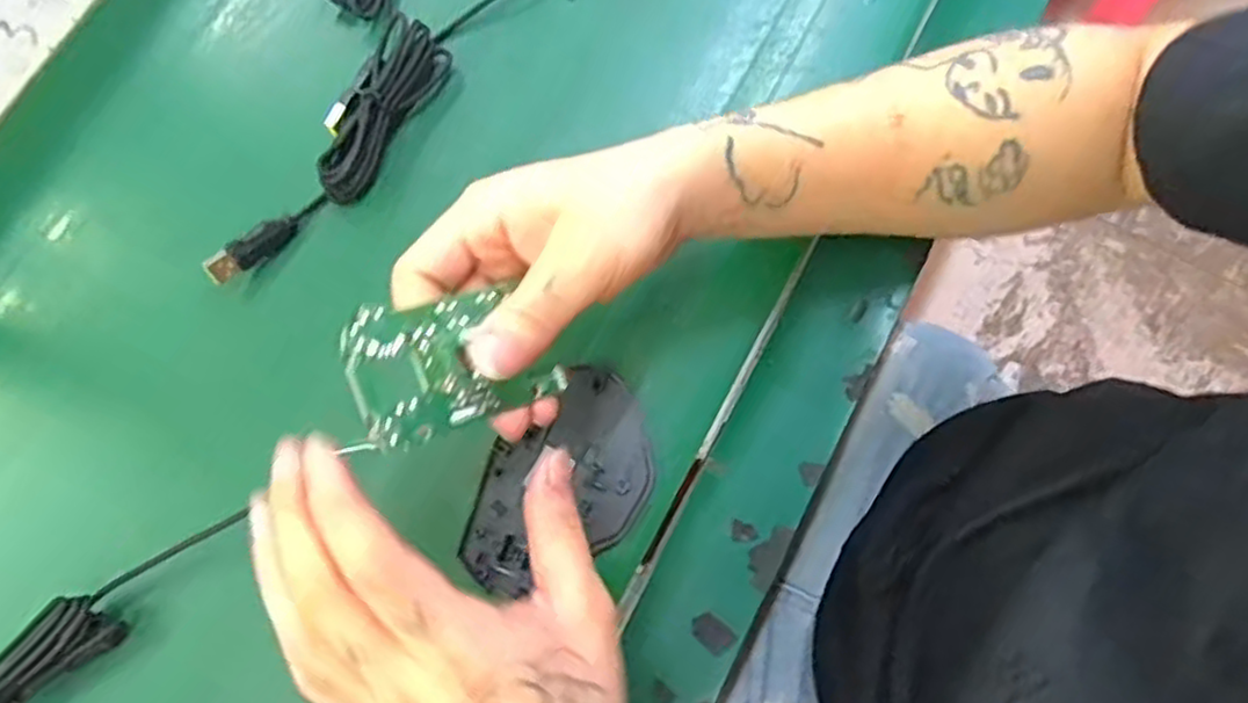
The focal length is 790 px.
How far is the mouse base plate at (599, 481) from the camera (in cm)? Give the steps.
Edge pixels: (466, 570), (637, 404)
Real size ≈ 11.1 cm
Size in the image = sqrt((637 - 466)^2 + (570 - 404)^2) = 238 px
Depth = focal length * real size / size in the image = 790 * 11.1 / 238 = 36.8 cm
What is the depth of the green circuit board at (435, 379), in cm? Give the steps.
Edge pixels: (366, 438), (565, 370)
Real size ≈ 7.2 cm
Size in the image = sqrt((565 - 366)^2 + (438 - 370)^2) = 210 px
Depth = focal length * real size / size in the image = 790 * 7.2 / 210 = 27.1 cm
